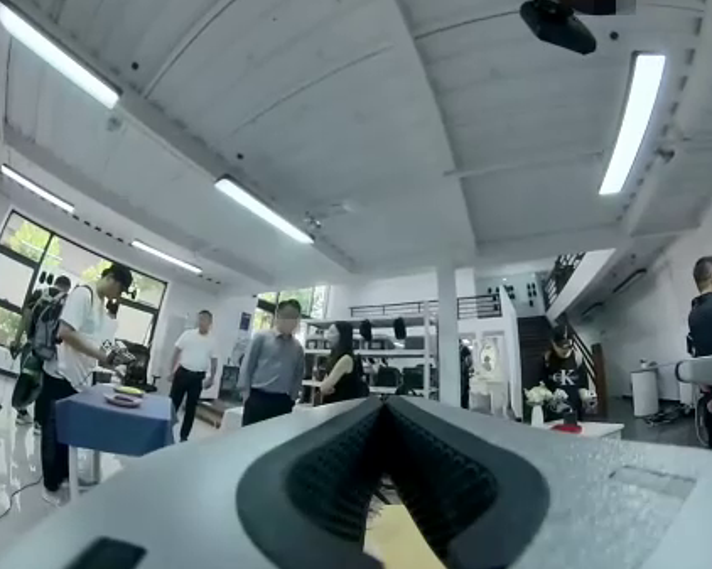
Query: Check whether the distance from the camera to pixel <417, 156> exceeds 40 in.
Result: Yes
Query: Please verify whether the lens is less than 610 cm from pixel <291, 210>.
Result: Yes
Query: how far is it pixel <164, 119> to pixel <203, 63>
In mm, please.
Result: 689
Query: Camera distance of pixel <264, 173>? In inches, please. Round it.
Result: 92
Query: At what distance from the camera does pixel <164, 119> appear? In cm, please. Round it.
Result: 166
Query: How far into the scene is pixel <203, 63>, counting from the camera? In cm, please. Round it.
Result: 127
